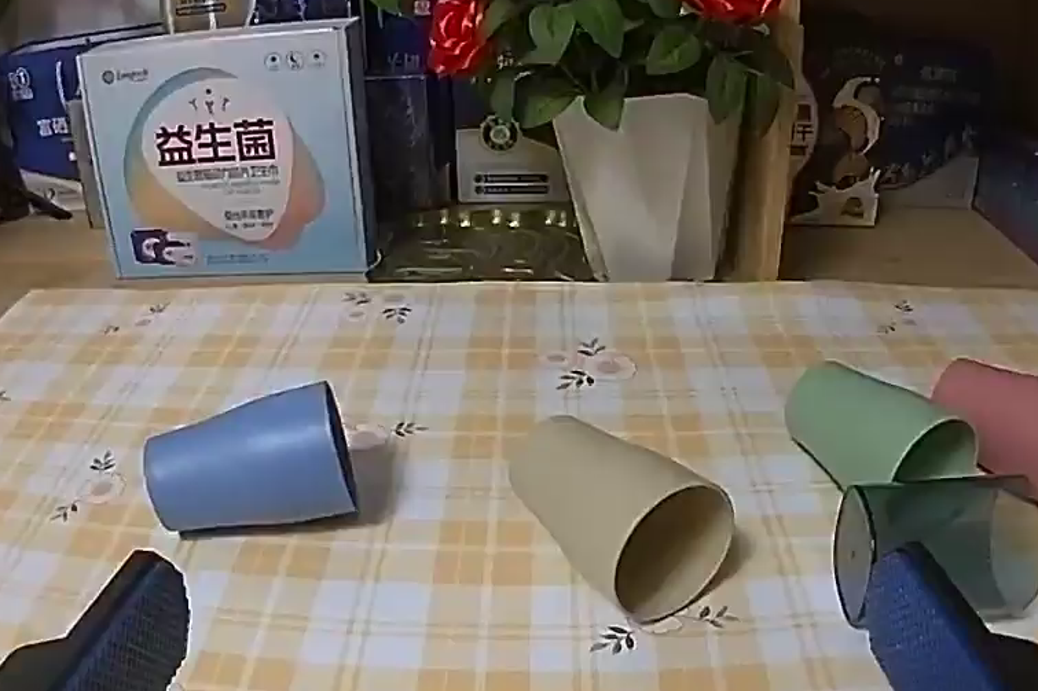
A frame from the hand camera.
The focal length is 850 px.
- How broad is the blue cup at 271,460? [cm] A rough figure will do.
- ~6 cm
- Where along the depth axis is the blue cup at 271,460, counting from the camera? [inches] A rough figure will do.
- ~16 in
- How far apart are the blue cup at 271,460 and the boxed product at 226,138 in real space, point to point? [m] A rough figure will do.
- ~0.44 m
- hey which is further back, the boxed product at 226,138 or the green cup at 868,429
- the boxed product
